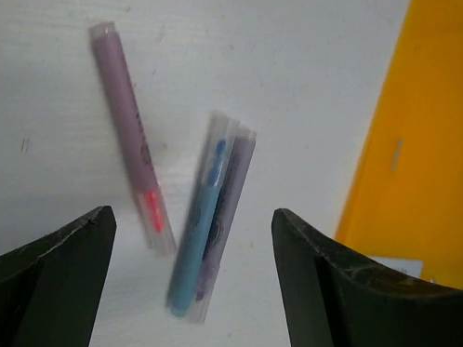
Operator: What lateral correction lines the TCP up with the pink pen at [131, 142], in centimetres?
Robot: My estimate is 3.1cm to the left.
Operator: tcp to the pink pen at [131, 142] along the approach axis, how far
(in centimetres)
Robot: Around 4.3cm forward.
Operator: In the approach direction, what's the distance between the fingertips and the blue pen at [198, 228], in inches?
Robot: 1.1in.
